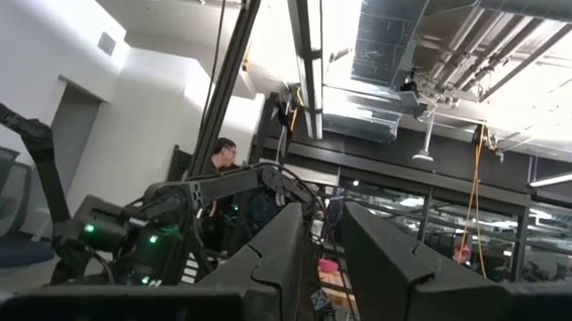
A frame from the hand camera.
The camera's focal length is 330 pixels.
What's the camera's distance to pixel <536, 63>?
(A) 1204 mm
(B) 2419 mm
B
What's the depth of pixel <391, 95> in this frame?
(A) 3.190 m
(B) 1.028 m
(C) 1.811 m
A
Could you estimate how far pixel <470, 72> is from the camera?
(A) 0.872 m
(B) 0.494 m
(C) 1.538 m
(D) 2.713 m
D
